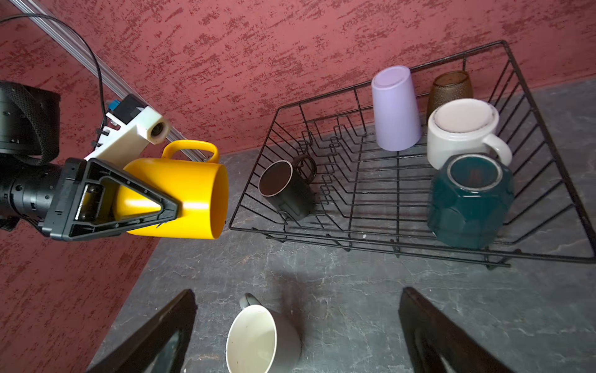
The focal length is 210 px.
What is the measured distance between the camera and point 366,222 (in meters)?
0.40

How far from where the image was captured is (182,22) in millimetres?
471

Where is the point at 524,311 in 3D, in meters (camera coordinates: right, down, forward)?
(0.275, 0.146, 0.249)

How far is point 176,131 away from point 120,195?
0.69m

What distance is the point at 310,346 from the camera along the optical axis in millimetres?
330

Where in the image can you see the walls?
[290, 48]

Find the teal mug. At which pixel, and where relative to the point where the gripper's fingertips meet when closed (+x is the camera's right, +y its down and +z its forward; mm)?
(467, 206), offset (188, -25, 131)

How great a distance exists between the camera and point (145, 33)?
1.694 feet

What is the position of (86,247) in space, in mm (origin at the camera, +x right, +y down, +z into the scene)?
(-585, 175, 588)

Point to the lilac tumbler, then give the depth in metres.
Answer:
(395, 109), 0.364 metres

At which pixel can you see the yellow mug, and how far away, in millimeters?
(190, 190), 206 millimeters

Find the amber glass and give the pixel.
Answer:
(449, 86)

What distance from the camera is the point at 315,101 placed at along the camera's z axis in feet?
1.81

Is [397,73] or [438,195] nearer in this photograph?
[438,195]

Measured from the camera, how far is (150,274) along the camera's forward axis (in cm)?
61.9

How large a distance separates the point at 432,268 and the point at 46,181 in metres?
0.47

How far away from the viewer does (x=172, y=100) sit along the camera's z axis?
0.68 m

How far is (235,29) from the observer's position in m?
0.46

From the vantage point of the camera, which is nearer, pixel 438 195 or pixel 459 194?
pixel 459 194

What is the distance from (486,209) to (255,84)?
0.53 metres

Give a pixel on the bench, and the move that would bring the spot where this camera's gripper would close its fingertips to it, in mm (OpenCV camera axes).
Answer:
(339, 283), offset (78, 116, 268)

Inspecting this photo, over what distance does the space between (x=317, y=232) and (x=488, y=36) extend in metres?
0.45
